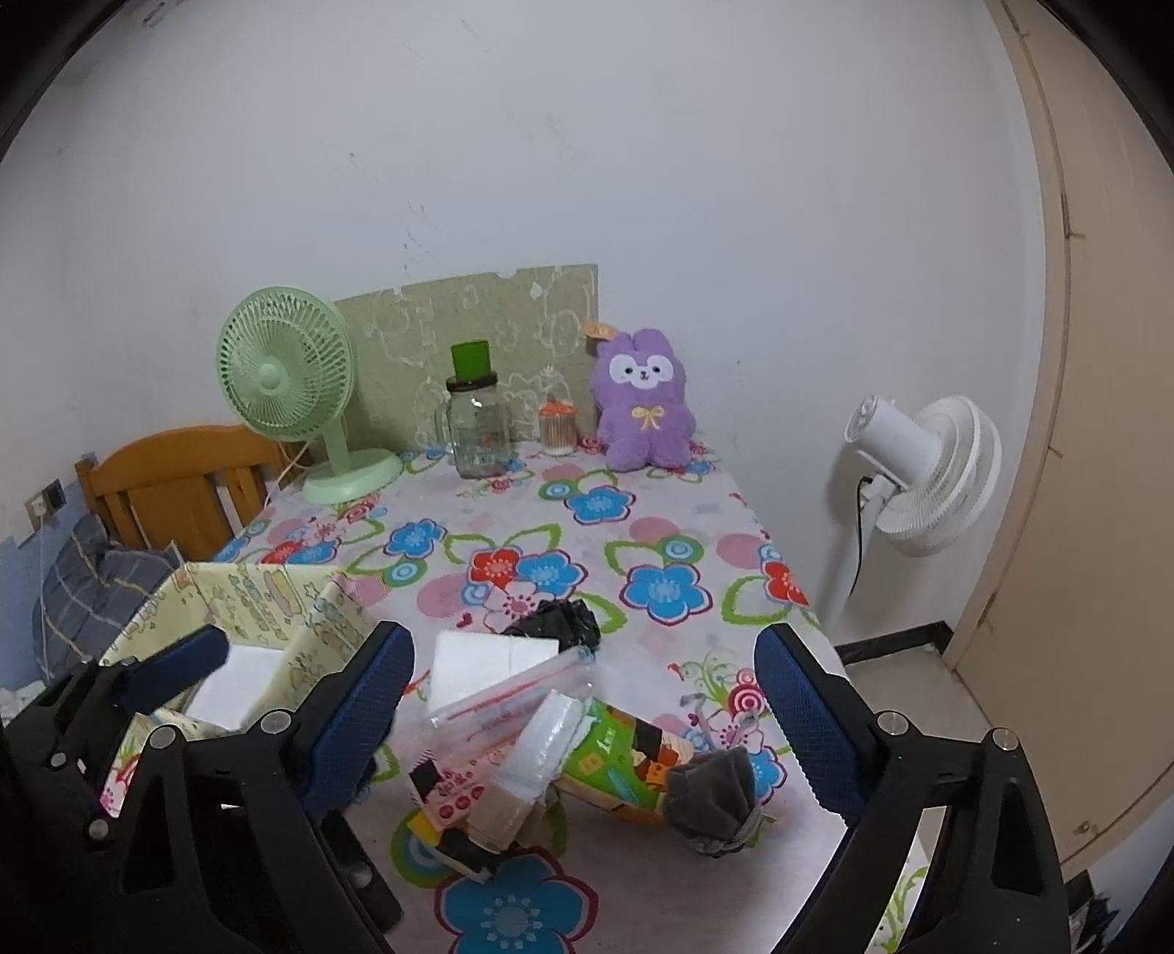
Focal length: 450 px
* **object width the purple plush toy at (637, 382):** 12 cm.
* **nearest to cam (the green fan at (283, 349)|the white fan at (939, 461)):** The green fan.
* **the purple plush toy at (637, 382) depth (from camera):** 61 cm.
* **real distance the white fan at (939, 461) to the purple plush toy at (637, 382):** 50 cm.
